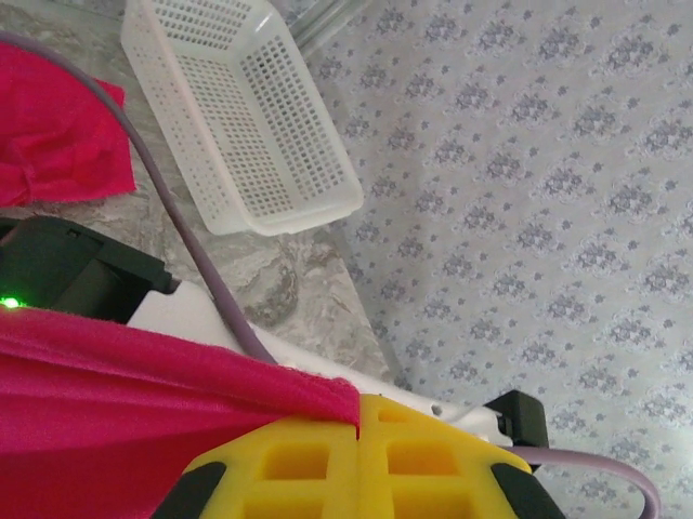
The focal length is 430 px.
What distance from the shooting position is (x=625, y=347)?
59.4cm

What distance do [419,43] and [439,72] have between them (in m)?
0.06

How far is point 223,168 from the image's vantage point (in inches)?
17.30

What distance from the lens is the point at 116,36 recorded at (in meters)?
0.53

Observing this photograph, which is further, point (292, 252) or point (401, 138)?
point (401, 138)

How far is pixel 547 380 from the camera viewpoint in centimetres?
65.9

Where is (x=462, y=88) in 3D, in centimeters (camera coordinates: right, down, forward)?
(16.8, -26.1, 64.1)

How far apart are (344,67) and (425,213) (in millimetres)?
290

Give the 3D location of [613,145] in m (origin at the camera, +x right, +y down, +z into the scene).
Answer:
(0.346, -0.152, 0.557)

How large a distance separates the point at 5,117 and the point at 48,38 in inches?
5.43

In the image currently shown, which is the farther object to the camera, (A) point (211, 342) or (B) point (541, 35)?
(B) point (541, 35)

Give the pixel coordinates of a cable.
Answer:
(184, 238)

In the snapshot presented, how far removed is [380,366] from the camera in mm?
714

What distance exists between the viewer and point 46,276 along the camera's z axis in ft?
0.51

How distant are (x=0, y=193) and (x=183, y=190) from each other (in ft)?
0.63

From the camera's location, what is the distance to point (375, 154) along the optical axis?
0.74 m

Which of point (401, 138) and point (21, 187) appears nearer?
point (21, 187)

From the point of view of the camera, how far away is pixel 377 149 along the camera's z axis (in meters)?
0.73
